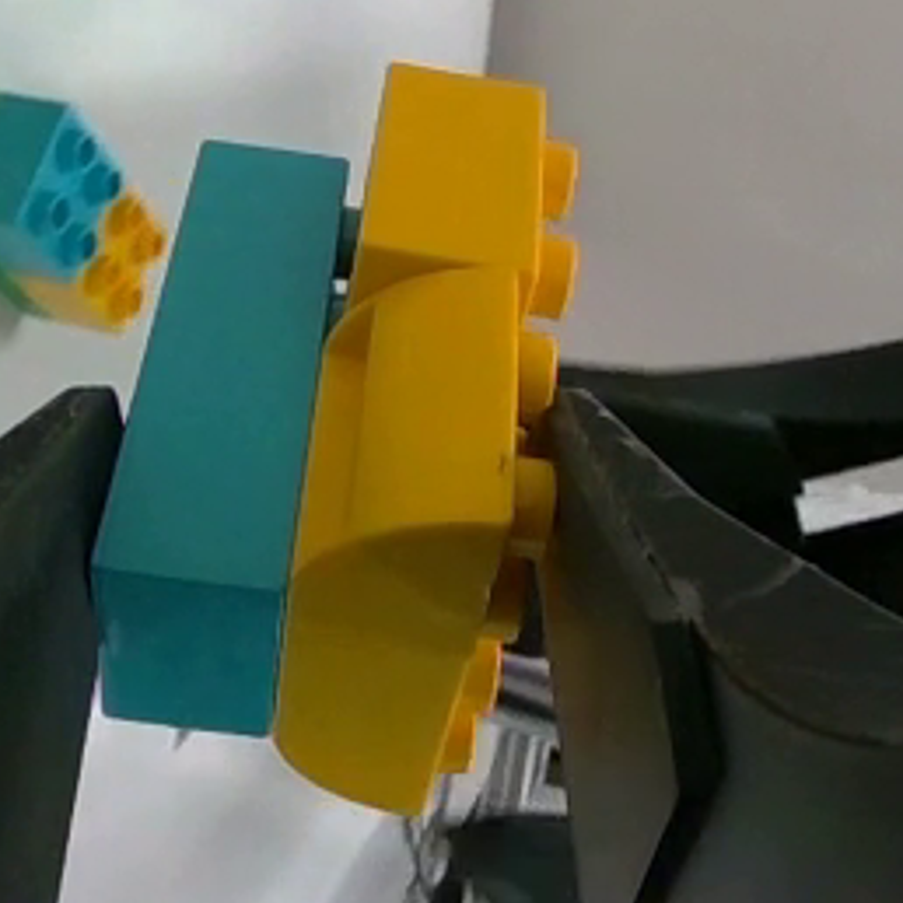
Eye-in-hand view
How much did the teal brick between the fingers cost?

I can't tell its price from a photo.

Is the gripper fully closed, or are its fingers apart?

It's partly open, with its fingers apart around some toy bricks.

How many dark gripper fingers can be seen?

Two dark gripper fingers can be seen, one on each side.

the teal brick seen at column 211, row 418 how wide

1.9 cm

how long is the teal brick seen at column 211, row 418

6.8 cm

